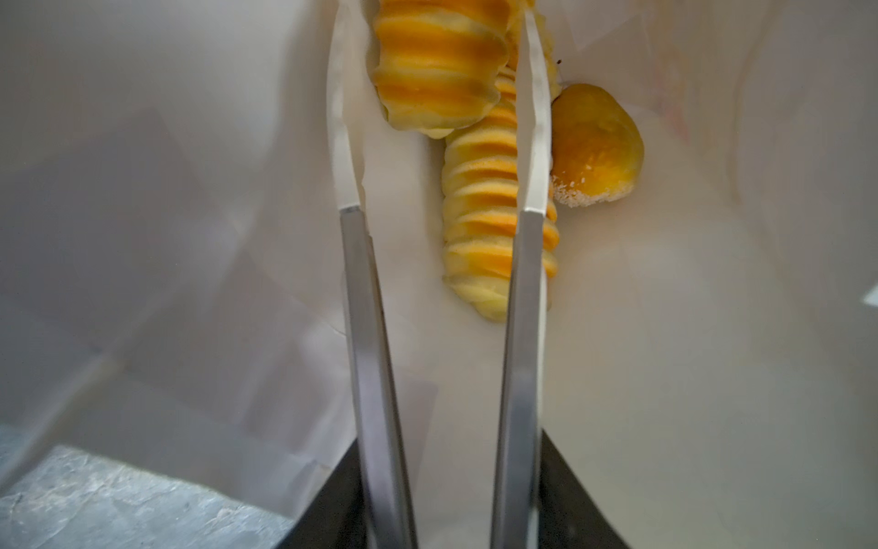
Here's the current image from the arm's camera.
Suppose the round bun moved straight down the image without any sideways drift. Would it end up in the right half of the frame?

yes

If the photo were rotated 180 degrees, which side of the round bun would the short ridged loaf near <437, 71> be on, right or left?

right

